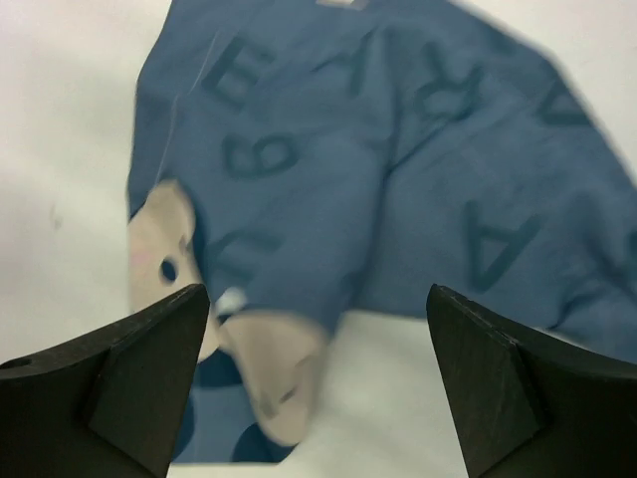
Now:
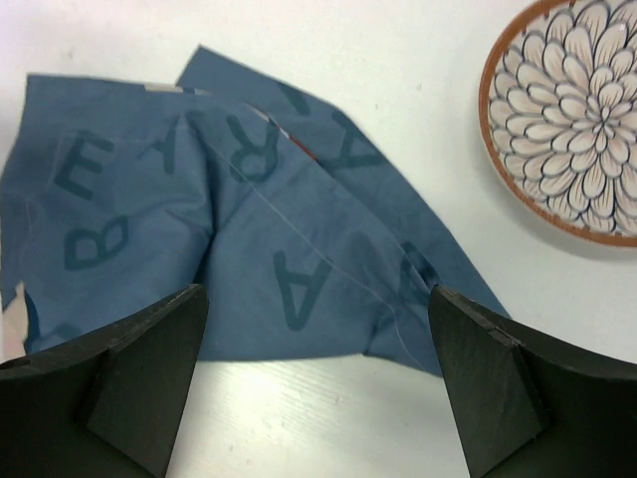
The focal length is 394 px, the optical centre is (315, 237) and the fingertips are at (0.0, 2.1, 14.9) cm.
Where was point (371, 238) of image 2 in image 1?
[599, 201]
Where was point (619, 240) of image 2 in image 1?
out of view
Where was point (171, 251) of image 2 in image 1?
[348, 180]
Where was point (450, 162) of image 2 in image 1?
out of view
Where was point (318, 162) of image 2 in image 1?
[528, 110]
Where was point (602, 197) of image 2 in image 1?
out of view
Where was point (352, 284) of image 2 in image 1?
[555, 250]
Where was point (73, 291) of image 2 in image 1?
[238, 201]
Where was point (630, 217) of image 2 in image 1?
out of view
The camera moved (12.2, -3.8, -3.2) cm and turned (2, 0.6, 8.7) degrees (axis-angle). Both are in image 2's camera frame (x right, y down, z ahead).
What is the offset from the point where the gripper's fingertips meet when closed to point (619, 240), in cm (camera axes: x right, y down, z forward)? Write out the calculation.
Match in image 1: out of view, so can't triangulate
Depth by eye ≈ 26.6 cm
Right of the camera ≈ 20.9 cm
Down from the camera ≈ 0.2 cm
Offset = (right, down, depth) − fingertips = (20.9, 0.2, 26.6) − (0.0, 2.1, 14.9) = (20.9, -1.9, 11.7) cm
Between the fingers? no
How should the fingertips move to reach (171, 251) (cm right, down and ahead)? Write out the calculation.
Match in image 1: (348, 180)
Lens distortion: small
Without the rotation = (348, 180) rotated by (-2, -0.6, -8.7) degrees = (336, 190)
Disparity in x = 336 − 171 = 165 px
Pixels from centre = 336 − 315 = 21 px
Depth = (focal length × move right − pixels from centre × move ahead) / disparity = (394 × 12.2 − 21 × (-3.2)) / 165 = (4806.8 − (-67.2)) / 165 = 4874 / 165 = 29.5 cm
Right of the camera = (x − centre x) × depth / focal length = (171 − 315) × 29.5 / 394 = -10.8 cm
Down from the camera = (y − centre y) × depth / focal length = (251 − 237) × 29.5 / 394 = 1.0 cm
Offset = (right, down, depth) − fingertips = (-10.8, 1.0, 29.5) − (0.0, 2.1, 14.9) = (-10.8, -1.1, 14.6) cm
Between the fingers? no
